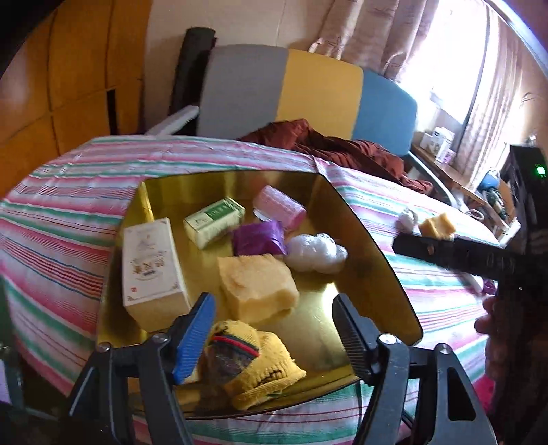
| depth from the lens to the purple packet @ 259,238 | 22.8 centimeters |
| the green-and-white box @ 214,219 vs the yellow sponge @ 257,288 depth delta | 6.5 centimeters |
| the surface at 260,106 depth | 82.7 centimeters |
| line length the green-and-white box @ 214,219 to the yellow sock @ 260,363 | 16.9 centimeters |
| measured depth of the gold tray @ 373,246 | 22.2 centimeters |
